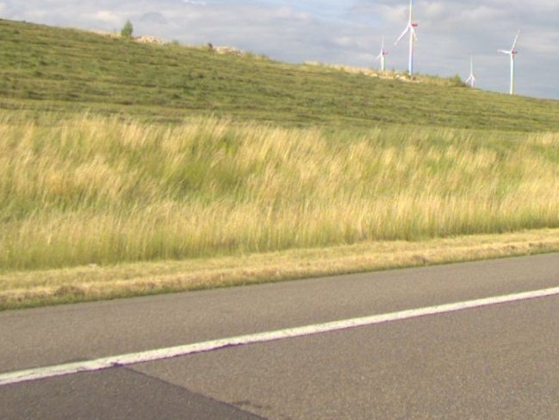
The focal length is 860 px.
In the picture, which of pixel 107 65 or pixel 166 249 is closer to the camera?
pixel 166 249

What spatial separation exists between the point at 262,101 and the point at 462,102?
107 ft

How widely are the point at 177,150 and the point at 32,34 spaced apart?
39300 mm

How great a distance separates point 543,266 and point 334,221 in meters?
5.03

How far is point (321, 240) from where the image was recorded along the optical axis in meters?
15.8

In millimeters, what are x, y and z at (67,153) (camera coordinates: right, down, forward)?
(-6036, -1559, 24549)

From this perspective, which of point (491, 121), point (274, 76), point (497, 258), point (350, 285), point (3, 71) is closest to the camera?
point (350, 285)

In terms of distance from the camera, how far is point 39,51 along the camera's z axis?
5470cm

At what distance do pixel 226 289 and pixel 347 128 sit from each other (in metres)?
33.5

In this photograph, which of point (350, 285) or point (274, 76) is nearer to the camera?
point (350, 285)

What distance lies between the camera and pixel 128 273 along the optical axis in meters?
11.7

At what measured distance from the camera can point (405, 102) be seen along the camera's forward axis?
219 feet

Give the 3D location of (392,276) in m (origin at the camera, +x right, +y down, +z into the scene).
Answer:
(1.52, 0.84, 11.42)

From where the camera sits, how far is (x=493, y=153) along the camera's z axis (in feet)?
118

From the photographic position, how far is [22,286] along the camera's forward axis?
10.7 m

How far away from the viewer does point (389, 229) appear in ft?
56.2

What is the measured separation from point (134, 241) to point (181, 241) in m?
0.85

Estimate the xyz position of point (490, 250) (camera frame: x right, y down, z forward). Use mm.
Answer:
(3537, 652, 14300)

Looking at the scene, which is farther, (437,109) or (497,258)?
(437,109)

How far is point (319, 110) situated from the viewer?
4967 centimetres

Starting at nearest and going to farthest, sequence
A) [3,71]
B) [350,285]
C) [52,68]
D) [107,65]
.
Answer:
[350,285] → [3,71] → [52,68] → [107,65]

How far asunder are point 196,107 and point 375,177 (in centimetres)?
1626

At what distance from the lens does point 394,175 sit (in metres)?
30.0
